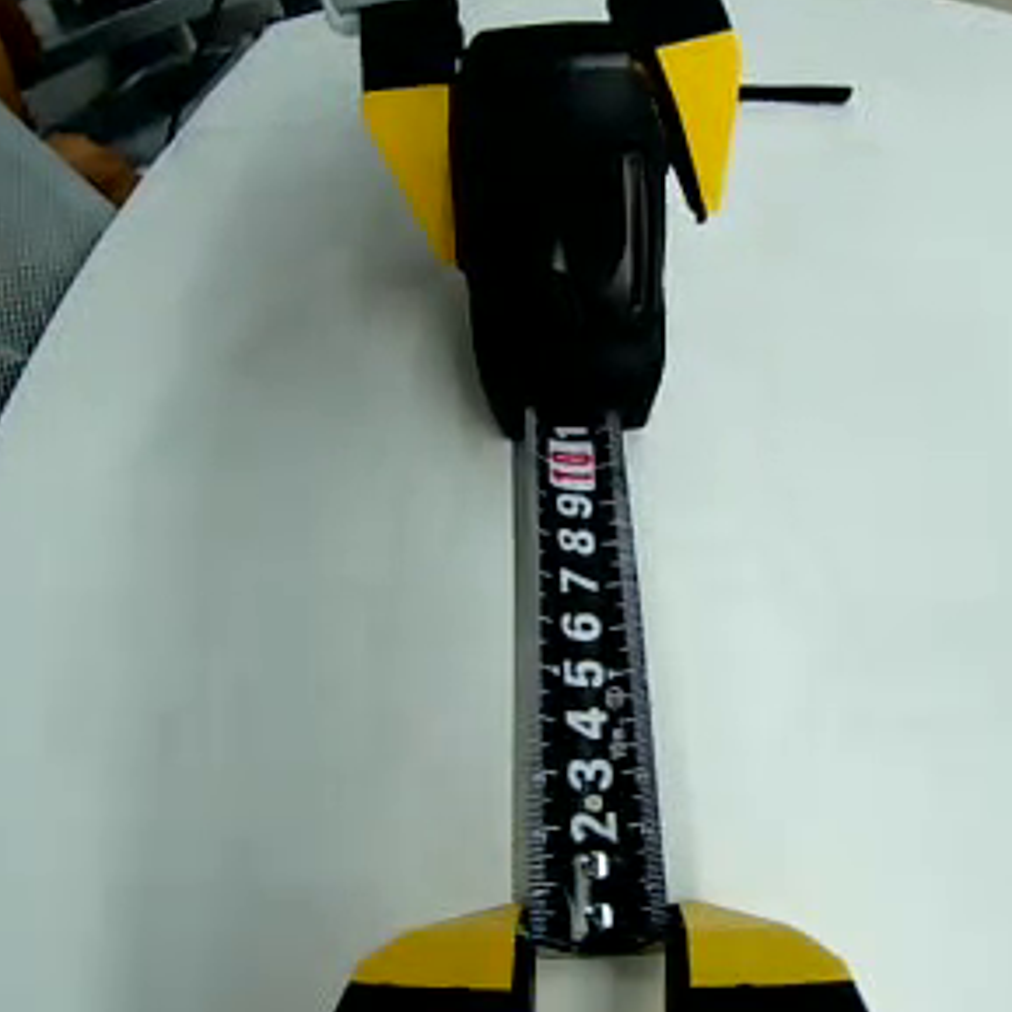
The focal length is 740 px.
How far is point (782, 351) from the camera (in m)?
0.193
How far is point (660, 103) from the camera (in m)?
0.150
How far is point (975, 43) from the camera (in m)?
0.346
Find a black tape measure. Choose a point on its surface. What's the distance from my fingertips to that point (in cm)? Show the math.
Where the fingertips would meet: pixel (626, 905), depth ≈ 12.5 cm
Black tape measure: pixel (590, 852), depth ≈ 12.1 cm
Ahead = object depth - fingertip depth = 12.1 - 12.5 = -0.4 cm
Right of the fingertips ≈ -0.7 cm
Down from the fingertips ≈ -1.3 cm
Straight-line distance = √(ahead² + right² + down²) = √((-0.4)² + (-0.7)² + (-1.3)²) = 1.5 cm
